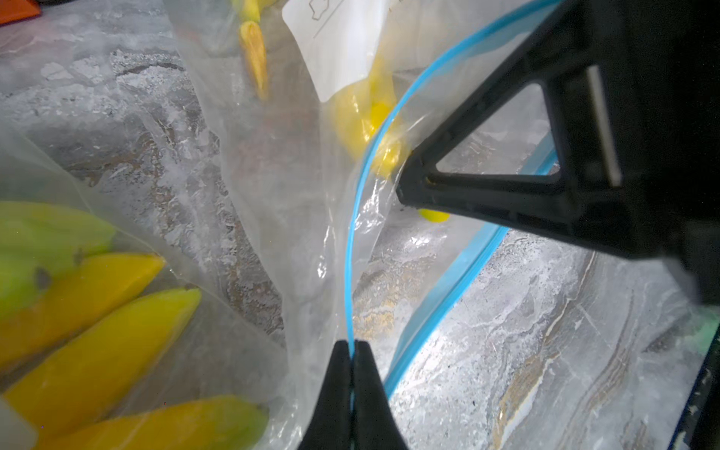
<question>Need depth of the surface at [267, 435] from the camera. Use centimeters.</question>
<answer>About 13.7 centimeters from the camera.</answer>
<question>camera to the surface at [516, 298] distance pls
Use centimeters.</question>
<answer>19.0 centimeters.</answer>
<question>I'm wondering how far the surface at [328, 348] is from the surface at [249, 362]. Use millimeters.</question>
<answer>Around 43 millimeters.</answer>
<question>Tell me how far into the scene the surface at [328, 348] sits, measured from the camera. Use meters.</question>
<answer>About 0.152 meters.</answer>
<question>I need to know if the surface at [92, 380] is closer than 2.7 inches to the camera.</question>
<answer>No.</answer>
